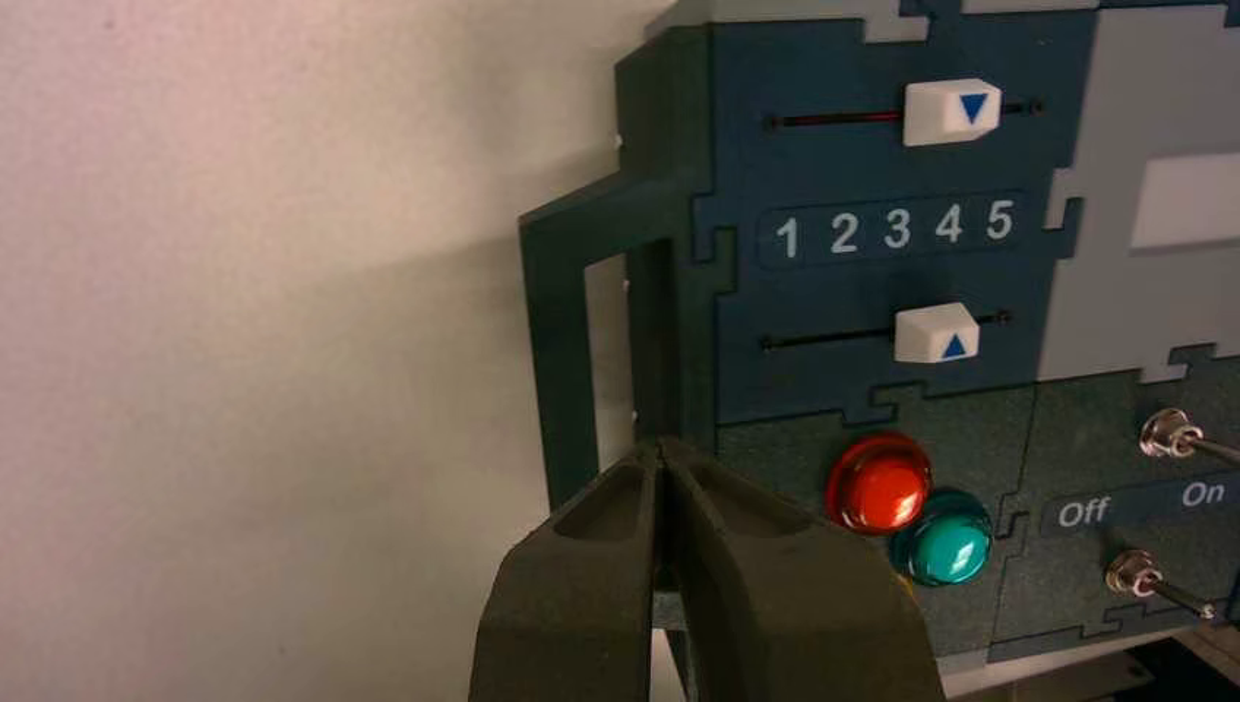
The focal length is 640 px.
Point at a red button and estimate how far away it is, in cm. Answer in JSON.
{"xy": [879, 480], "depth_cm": 18.0}
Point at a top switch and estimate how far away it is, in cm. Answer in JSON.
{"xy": [1170, 435], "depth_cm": 19.7}
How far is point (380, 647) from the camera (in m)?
0.227
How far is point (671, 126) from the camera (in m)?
0.149
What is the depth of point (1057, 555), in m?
0.212
